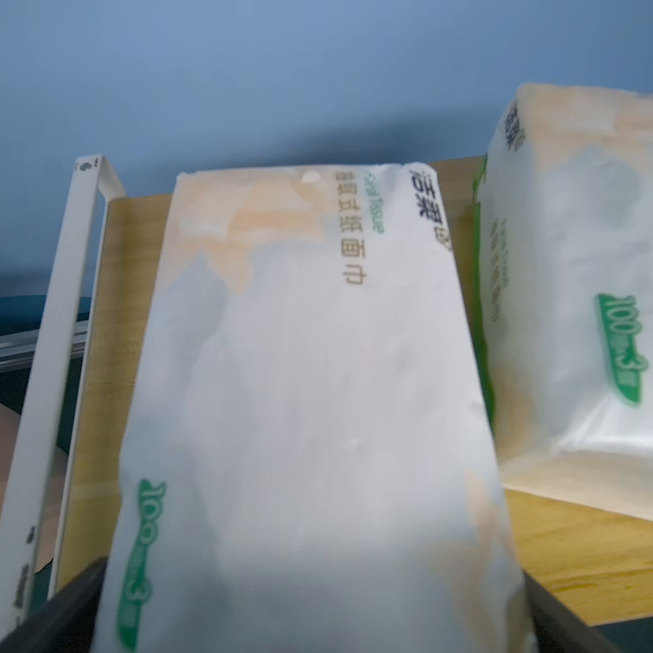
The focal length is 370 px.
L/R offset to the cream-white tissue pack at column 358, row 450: right: 11mm
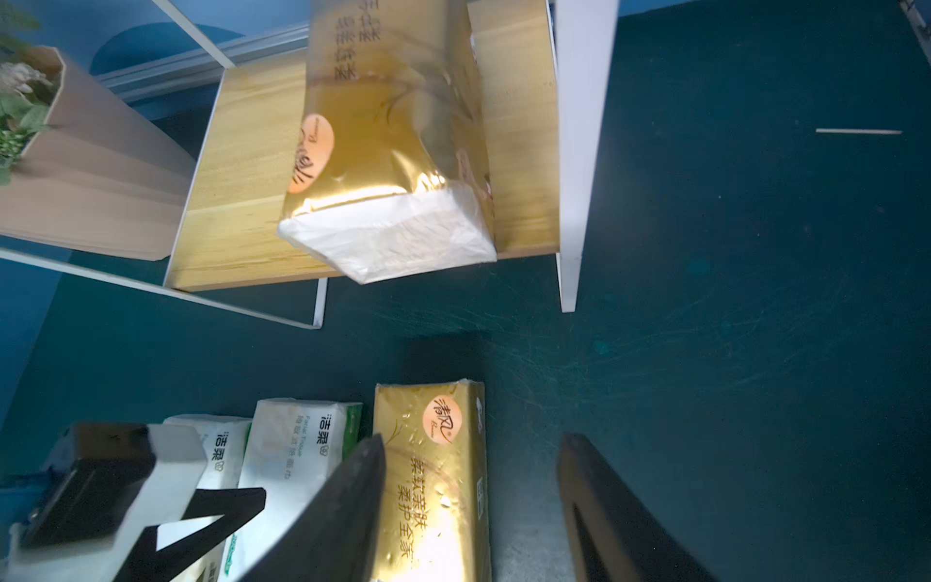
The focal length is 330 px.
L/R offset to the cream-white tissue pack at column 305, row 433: left: 147mm
